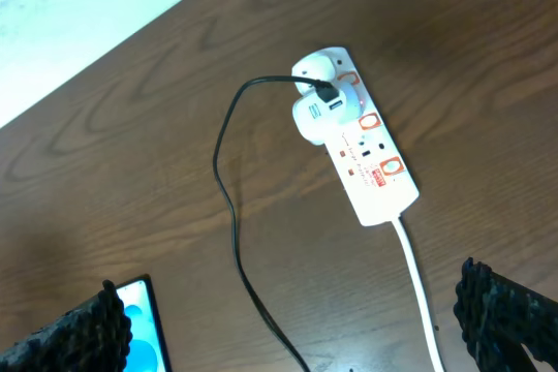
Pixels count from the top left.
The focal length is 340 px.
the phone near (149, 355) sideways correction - 17.3 cm to the left
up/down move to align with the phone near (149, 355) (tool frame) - 31.5 cm down
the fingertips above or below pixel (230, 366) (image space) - above
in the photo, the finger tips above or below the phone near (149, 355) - above
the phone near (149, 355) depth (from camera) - 43.7 cm
